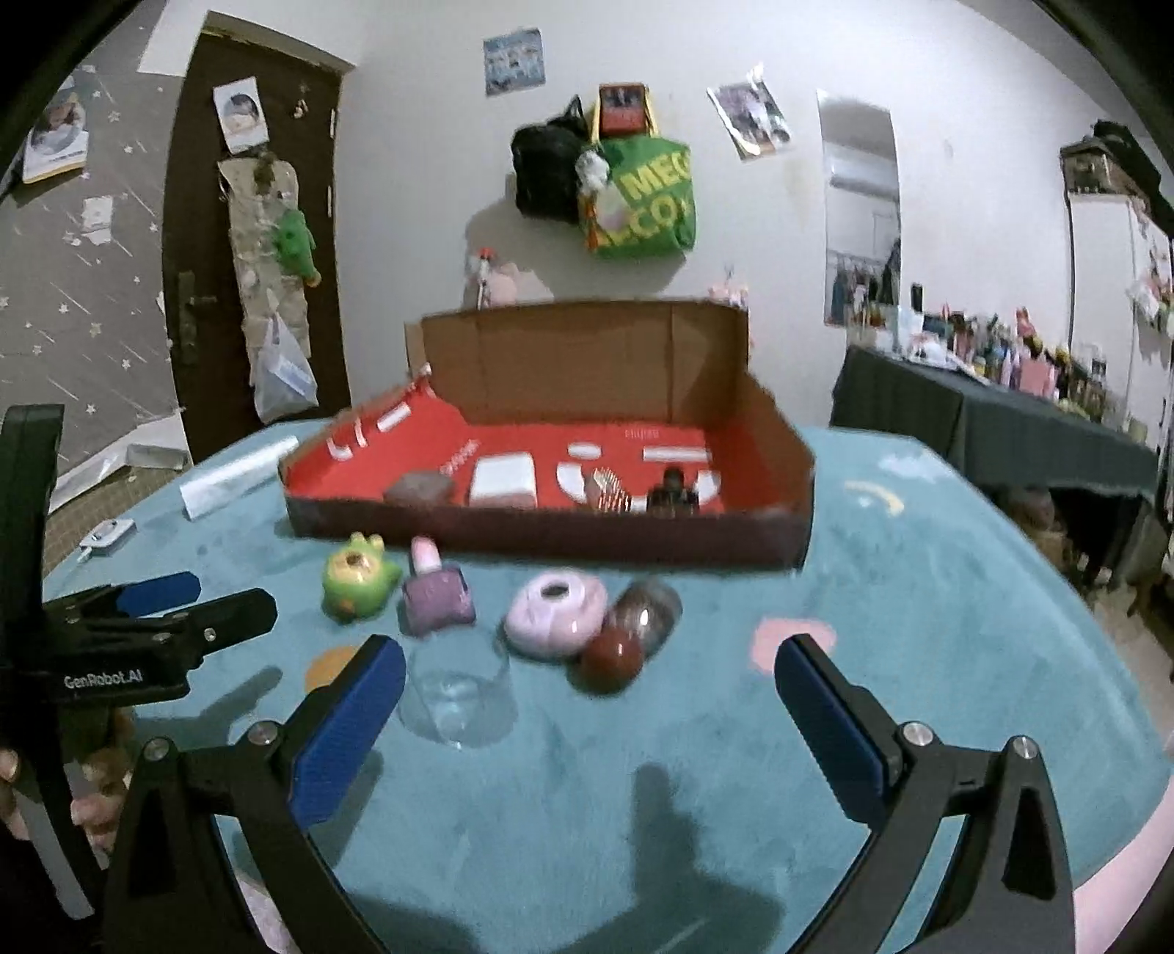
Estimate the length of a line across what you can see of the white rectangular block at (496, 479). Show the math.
Actual size: about 4.4 cm
Edges: (472, 479), (535, 479)
Apparent size = 535 - 472 = 63 px
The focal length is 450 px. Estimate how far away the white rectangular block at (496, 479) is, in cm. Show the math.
Depth = focal length * actual size / apparent size = 450 * 4.4 / 63 = 31.4 cm
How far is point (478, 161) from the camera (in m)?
1.124
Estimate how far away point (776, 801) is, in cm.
12.4
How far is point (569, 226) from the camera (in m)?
1.212
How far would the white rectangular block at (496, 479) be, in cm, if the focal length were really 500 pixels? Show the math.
Depth = focal length * actual size / apparent size = 500 * 4.4 / 63 = 34.9 cm
